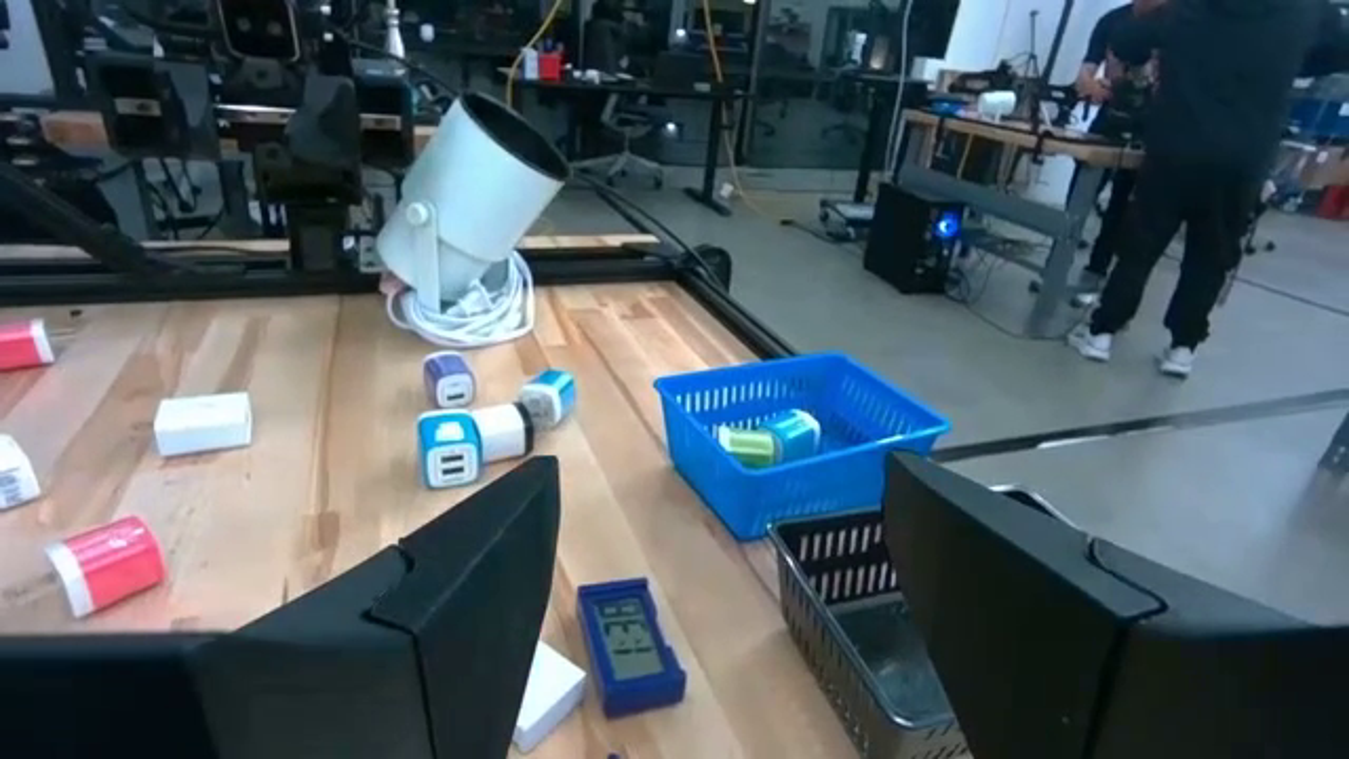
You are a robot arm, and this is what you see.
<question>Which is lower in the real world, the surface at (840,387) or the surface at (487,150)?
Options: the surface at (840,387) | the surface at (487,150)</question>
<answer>the surface at (840,387)</answer>
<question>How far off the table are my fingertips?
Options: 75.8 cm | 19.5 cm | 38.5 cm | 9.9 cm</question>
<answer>19.5 cm</answer>
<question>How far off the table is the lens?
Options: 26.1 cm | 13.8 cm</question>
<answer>26.1 cm</answer>
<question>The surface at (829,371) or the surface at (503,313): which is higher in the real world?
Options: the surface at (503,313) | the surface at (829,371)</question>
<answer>the surface at (829,371)</answer>
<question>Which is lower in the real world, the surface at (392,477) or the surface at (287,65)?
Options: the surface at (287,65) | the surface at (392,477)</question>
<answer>the surface at (392,477)</answer>
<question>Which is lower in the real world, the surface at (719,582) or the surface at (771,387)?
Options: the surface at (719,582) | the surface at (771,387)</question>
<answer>the surface at (719,582)</answer>
